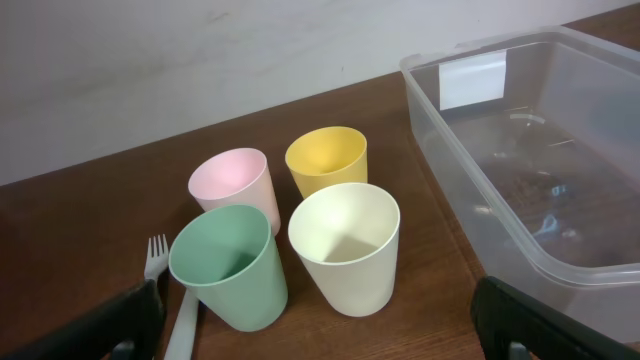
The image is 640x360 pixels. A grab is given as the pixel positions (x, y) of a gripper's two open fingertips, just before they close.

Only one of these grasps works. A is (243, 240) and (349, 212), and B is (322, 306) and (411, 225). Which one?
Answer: B

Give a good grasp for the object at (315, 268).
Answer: [[290, 260], [409, 231]]

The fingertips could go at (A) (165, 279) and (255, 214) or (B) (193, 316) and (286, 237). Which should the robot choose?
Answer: B

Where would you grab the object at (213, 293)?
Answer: [[179, 298], [282, 231]]

